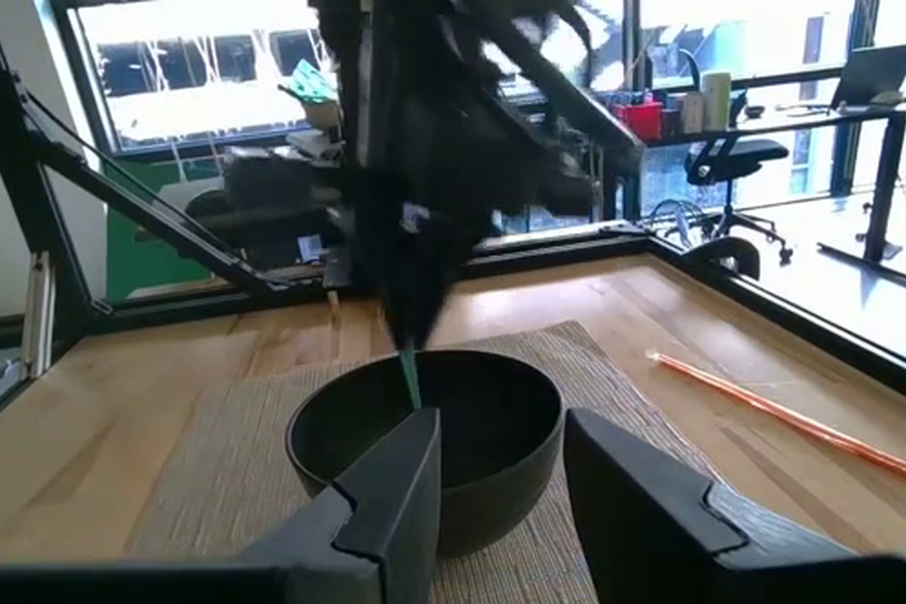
**Is a small leftward camera yaw a good way to centre the orange stick @ (821, 431)?**
No

**Which of left or right would make the claim 'the orange stick @ (821, 431) isn't on the gripper's ___' a lie, judging by the camera view?**
Right

